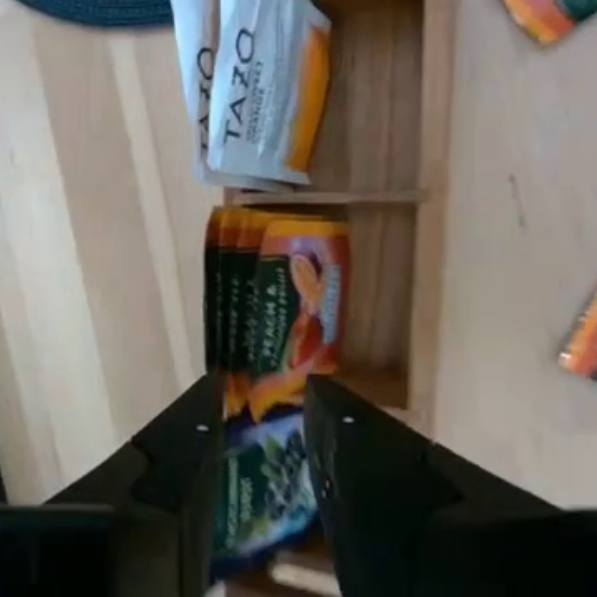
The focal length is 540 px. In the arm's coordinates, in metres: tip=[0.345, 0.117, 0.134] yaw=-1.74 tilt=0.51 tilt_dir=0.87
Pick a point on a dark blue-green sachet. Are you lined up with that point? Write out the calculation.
Dark blue-green sachet: pixel (254, 488)
Spot straight below the gripper: (381, 319)
Offset right in the image: about -0.037 m
Offset up in the image: about -0.062 m
Image right, in the arm's axes = (cos(yaw), sin(yaw)) = (cos(-1.74), sin(-1.74)) = (-0.168, -0.986)
Image up, in the arm's axes = (-sin(yaw), cos(yaw)) = (0.986, -0.168)
Move = offset right * image right + offset up * image up = -0.037 * (-0.168, -0.986) + (-0.062) * (0.986, -0.168) = (-0.055, 0.047) m
Target = tip + move = (0.345, 0.117) + (-0.055, 0.047) = (0.290, 0.164) m
Length of the move = sqrt((-0.055)^2 + 0.047^2) = 0.072 m
Lined up (within 0.02 m)? 0.072 >= 0.02, so no
